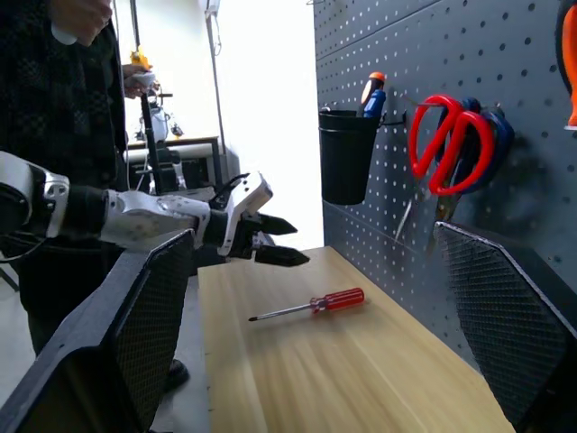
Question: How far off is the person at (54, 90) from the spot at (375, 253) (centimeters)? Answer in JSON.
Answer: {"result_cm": 69}

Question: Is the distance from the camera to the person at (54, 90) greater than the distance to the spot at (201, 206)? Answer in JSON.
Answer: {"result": true}

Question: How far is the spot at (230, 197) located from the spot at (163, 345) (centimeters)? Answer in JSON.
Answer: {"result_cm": 37}

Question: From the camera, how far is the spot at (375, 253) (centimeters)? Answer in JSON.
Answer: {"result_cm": 59}

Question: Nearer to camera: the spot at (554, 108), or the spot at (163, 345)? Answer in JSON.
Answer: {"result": "spot at (163, 345)"}

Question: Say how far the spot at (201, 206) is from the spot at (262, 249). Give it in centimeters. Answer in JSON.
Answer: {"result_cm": 10}

